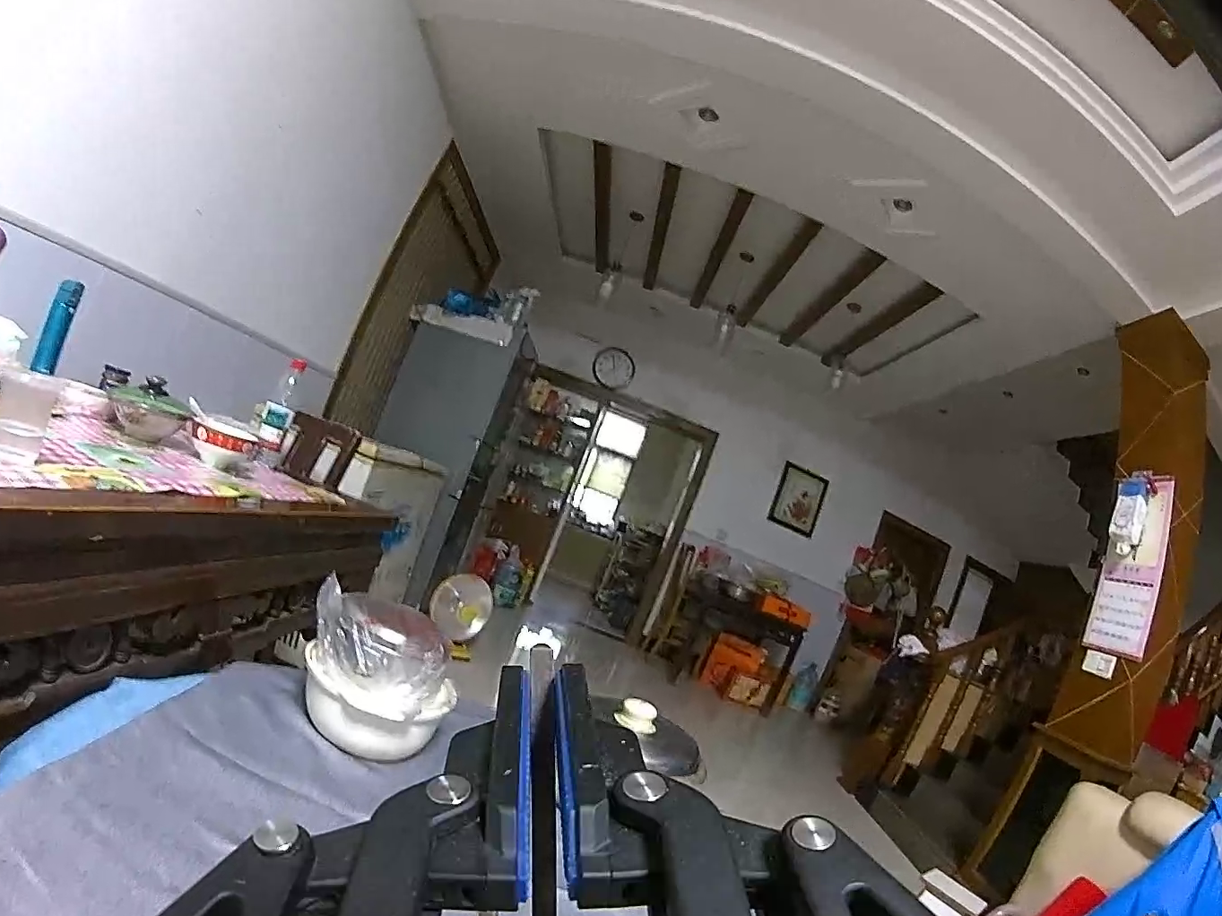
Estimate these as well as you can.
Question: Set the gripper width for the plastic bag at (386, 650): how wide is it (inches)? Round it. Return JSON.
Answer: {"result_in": 6}

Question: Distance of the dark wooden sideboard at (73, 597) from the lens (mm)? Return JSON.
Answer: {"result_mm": 352}

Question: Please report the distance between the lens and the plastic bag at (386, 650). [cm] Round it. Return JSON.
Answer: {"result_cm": 55}

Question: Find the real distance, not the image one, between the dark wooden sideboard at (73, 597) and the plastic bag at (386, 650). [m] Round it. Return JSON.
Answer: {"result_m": 0.32}

